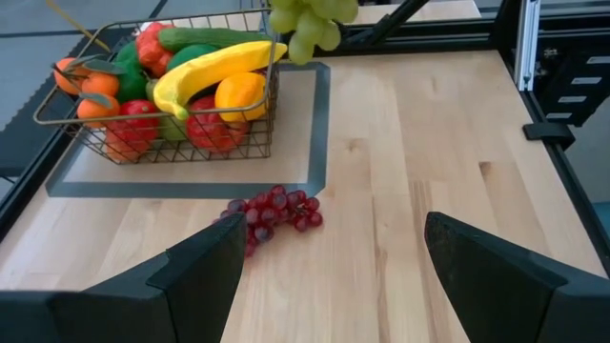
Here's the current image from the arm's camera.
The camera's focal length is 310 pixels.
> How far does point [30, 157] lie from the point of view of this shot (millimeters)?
1716 mm, roughly.
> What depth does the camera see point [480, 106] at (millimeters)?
About 461 mm from the camera.
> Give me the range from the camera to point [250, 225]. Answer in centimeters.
Maybe 34.4 cm.
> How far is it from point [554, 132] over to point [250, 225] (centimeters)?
They're about 41.5 cm apart.
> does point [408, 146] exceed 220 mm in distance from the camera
Yep
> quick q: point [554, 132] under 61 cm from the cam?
Yep
